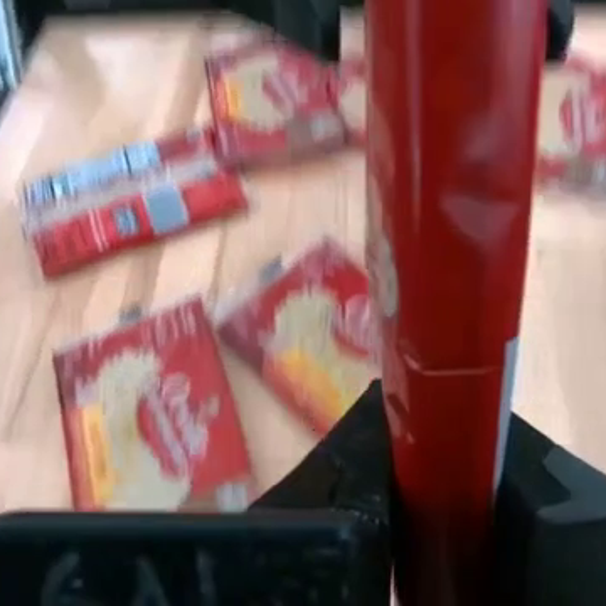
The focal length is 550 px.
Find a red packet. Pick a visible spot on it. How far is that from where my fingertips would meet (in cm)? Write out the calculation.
Where the fingertips would meet: pixel (410, 398), depth ≈ 10.9 cm
Red packet: pixel (159, 457), depth ≈ 31.3 cm
Ahead = object depth − fingertip depth = 31.3 − 10.9 = 20.4 cm
Right of the fingertips ≈ -12.5 cm
Down from the fingertips ≈ 6.9 cm
Distance = √(ahead² + right² + down²) = √(20.4² + (-12.5)² + 6.9²) = 24.9 cm
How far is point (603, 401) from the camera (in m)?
0.339
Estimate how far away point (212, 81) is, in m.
0.484
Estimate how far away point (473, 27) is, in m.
0.046
